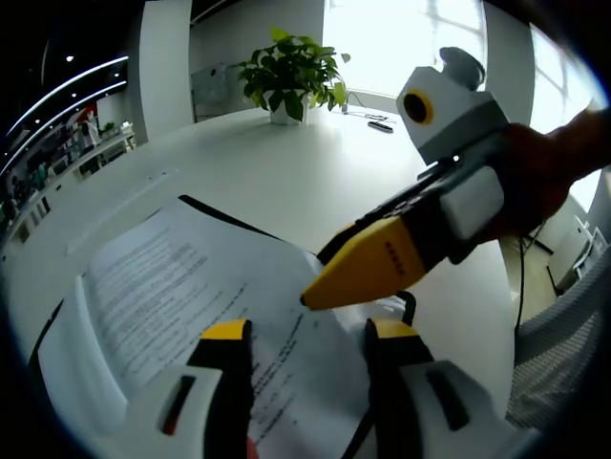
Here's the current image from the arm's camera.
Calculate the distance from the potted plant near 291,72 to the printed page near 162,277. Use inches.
Roughly 24.1 inches.
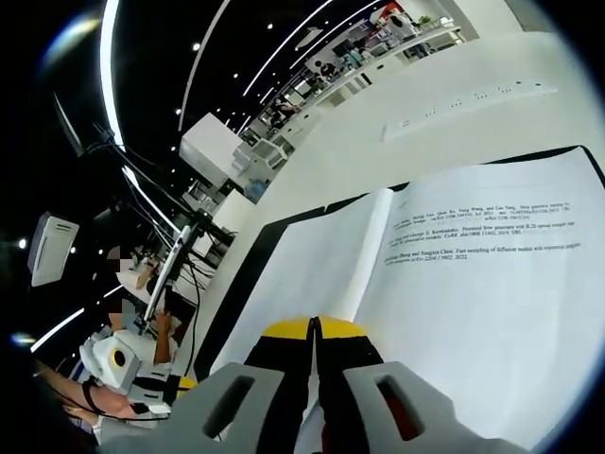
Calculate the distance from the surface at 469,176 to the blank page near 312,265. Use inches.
Roughly 6.7 inches.
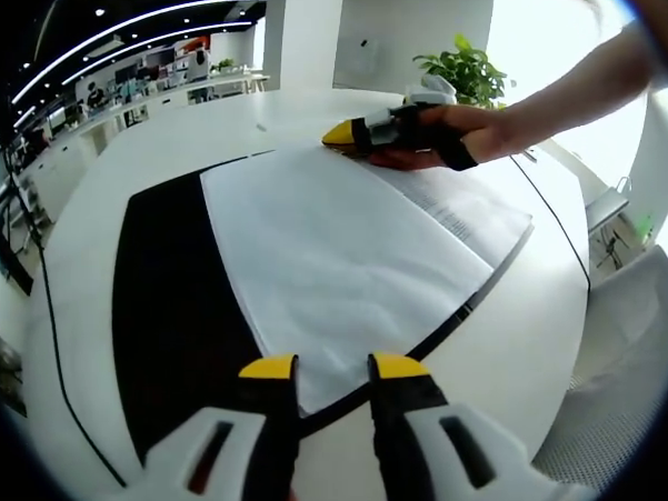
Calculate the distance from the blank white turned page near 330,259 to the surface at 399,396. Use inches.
Roughly 4.6 inches.
